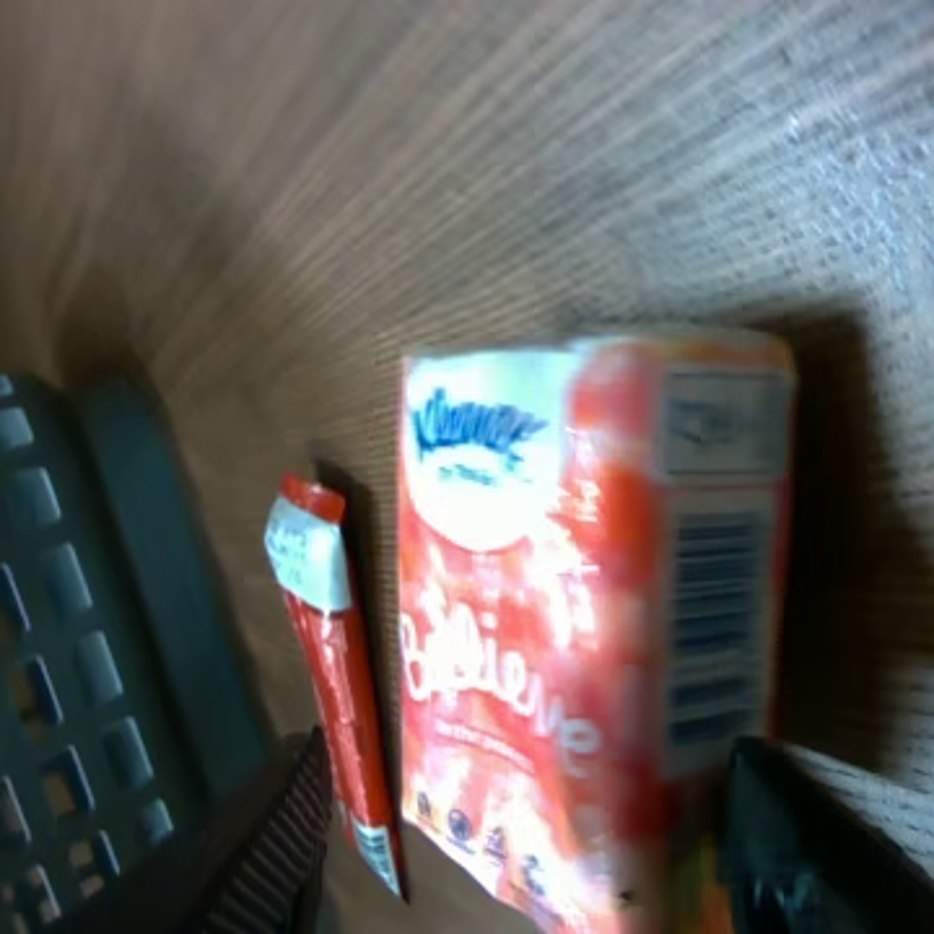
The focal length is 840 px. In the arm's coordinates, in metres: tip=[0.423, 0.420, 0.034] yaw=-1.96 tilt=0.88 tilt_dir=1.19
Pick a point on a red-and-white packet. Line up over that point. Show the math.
Red-and-white packet: pixel (307, 517)
Going straight down, the gripper lands at: (534, 767)
Gap right in the picture ≈ -0.120 m
Gap up in the picture ≈ -0.028 m, after correcting for the viewing angle (in raw pixels, the point is above the landing spot)
Picture right, in the arm's axes = (cos(yaw), sin(yaw)) = (cos(-1.96), sin(-1.96)) = (-0.379, -0.925)
Picture up, in the arm's axes = (-sin(yaw), cos(yaw)) = (0.925, -0.379)
Move = gap right × picture right + gap up × picture up = -0.120 × (-0.379, -0.925) + (-0.028) × (0.925, -0.379) = (0.020, 0.122) m
New position = tip + move = (0.423, 0.420) + (0.020, 0.122) = (0.443, 0.542) m
Distance to move = √(0.020² + 0.122²) = 0.124 m
Lined up before the move (within 0.02 m)? 0.124 ≥ 0.02, so no
